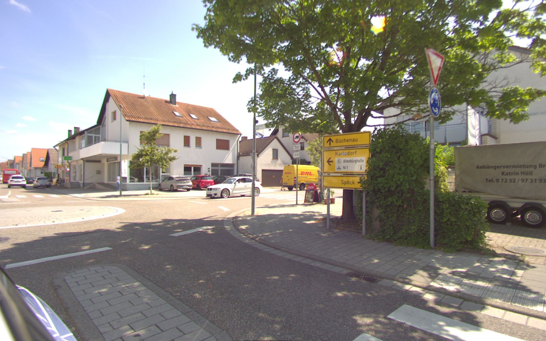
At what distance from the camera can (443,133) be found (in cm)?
1862

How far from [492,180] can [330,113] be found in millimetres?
5287

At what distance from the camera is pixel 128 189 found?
27.9m

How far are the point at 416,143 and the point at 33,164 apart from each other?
9483cm

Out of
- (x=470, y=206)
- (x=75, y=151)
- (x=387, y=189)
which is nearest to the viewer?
(x=470, y=206)

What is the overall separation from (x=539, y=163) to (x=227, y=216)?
32.0ft

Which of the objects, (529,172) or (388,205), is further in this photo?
(529,172)

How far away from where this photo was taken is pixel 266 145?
3461 centimetres

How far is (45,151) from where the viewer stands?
79166mm

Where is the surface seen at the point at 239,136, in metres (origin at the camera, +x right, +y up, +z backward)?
(-3.66, 4.02, -35.58)

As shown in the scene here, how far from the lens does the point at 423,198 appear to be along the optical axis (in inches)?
254

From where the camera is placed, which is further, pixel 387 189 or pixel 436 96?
pixel 387 189

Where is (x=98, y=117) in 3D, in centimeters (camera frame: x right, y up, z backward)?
(-2075, 620, -3461)

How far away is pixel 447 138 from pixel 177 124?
25.0 metres

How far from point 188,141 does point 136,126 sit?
5707mm

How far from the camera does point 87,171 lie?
34.5 metres

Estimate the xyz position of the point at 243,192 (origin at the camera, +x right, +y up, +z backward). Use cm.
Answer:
(-176, -154, -1978)

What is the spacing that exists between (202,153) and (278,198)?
1533 centimetres

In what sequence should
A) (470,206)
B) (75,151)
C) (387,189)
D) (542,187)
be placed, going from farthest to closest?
1. (75,151)
2. (542,187)
3. (387,189)
4. (470,206)

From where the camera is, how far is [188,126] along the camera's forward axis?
31679 mm

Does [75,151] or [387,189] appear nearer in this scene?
[387,189]

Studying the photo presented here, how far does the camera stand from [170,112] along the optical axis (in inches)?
1328

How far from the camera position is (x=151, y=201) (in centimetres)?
1806
